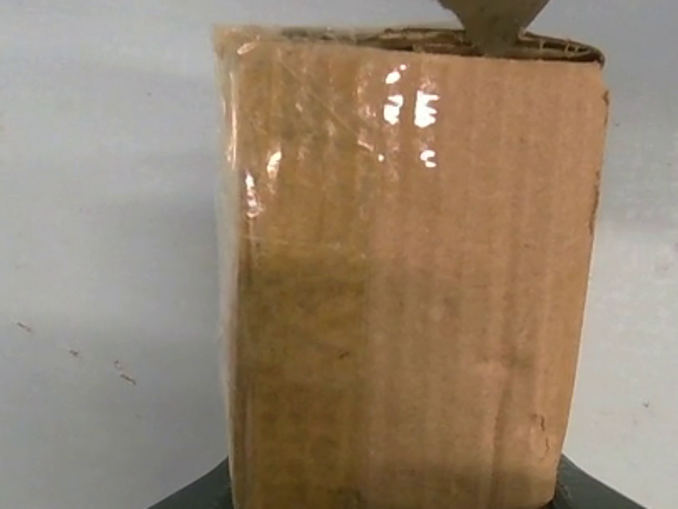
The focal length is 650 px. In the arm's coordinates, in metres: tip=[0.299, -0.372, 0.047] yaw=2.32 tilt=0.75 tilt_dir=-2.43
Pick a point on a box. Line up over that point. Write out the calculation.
Box: pixel (411, 274)
Spot straight below the gripper: (398, 423)
Error right in the image: about 0.002 m
Error up in the image: about 0.035 m
Image right, in the arm's axes = (cos(yaw), sin(yaw)) = (cos(2.32), sin(2.32)) = (-0.681, 0.732)
Image up, in the arm's axes = (-sin(yaw), cos(yaw)) = (-0.732, -0.681)
Move = error right * image right + error up * image up = 0.002 * (-0.681, 0.732) + 0.035 * (-0.732, -0.681) = (-0.027, -0.022) m
New position = tip + move = (0.299, -0.372) + (-0.027, -0.022) = (0.272, -0.394) m
Distance to move = sqrt((-0.027)^2 + (-0.022)^2) = 0.035 m
Lined up to begin with (within 0.02 m)? 0.035 >= 0.02, so no
